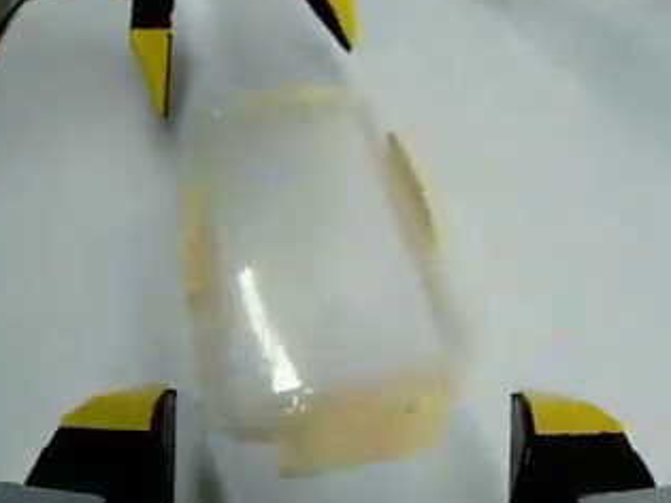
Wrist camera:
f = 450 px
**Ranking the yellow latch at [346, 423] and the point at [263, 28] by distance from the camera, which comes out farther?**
point at [263, 28]

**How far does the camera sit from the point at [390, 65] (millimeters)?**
299

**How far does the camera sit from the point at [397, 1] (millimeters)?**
365

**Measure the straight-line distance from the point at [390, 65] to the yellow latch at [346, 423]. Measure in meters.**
0.242

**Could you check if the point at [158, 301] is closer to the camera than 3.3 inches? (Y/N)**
N

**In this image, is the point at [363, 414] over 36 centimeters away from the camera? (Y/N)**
N

